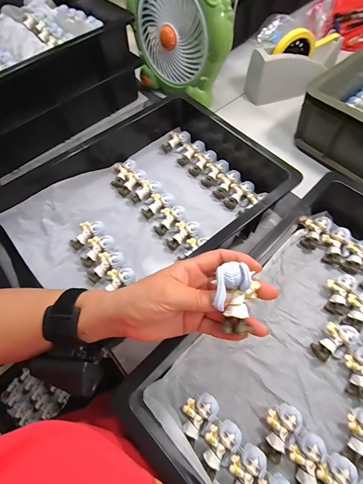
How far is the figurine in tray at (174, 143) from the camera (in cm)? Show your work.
Opposite edges: (161, 148), (190, 134)
Actual size ≈ 7.0 cm
Size in the image = √((190 - 161)² + (148 - 134)²) = 32 px
Focal length ≈ 270 px
Distance = focal length × actual size / size in the image = 270 × 7.0 / 32 = 59.1 cm
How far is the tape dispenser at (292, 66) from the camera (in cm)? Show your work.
Opposite edges: (243, 89), (341, 39)
Actual size ≈ 25.8 cm
Size in the image = √((341 - 243)² + (89 - 39)²) = 110 px
Distance = focal length × actual size / size in the image = 270 × 25.8 / 110 = 63.3 cm
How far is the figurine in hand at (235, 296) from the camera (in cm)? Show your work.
Opposite edges: (241, 262), (228, 333)
Actual size ≈ 6.3 cm
Size in the image = √((241 - 228)² + (333 - 262)²) = 72 px
Distance = focal length × actual size / size in the image = 270 × 6.3 / 72 = 23.6 cm
